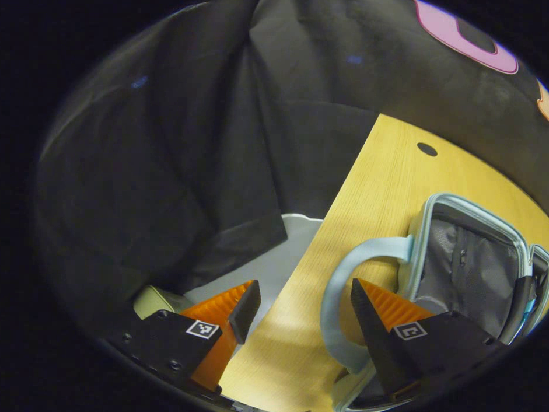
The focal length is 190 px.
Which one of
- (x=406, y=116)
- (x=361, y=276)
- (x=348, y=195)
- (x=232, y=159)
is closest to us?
(x=361, y=276)

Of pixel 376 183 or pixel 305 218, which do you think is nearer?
pixel 376 183

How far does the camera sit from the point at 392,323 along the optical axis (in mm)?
63

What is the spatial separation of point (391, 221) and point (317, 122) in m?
0.471

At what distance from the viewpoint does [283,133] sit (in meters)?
0.623

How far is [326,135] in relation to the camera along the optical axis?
56.8 centimetres

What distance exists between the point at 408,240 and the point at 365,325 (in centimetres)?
10.6

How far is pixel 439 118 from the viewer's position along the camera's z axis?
0.953ft

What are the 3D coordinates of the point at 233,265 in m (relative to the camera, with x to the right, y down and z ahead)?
(-0.195, 0.302, 0.793)

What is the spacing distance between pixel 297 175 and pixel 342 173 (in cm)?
20.2

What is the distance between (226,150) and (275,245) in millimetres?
597

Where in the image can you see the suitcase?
(478, 219)

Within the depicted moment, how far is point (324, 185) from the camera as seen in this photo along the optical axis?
0.791m

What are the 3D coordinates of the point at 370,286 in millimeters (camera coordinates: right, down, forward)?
(68, 68, 112)

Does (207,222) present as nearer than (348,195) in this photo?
No

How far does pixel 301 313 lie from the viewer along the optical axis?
0.146 metres

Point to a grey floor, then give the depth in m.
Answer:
[268, 268], 0.863 m

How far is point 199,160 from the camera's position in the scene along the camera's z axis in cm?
50.4

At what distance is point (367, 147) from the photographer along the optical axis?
0.295 m
